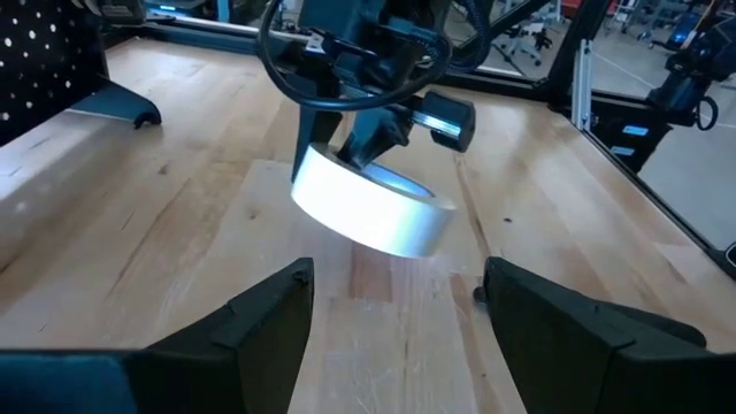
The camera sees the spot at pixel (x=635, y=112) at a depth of 67 centimetres.
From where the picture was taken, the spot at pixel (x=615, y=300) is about 29 centimetres away.
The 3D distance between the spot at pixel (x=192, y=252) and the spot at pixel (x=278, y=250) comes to 6 centimetres.
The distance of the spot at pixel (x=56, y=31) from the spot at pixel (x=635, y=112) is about 83 centimetres.
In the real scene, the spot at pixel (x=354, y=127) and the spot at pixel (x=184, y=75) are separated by 37 centimetres, point to point.
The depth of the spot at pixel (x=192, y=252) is 26 centimetres.
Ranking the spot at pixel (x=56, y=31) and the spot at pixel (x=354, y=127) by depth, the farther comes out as the spot at pixel (x=56, y=31).
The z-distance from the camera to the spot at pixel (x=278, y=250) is 28 centimetres.
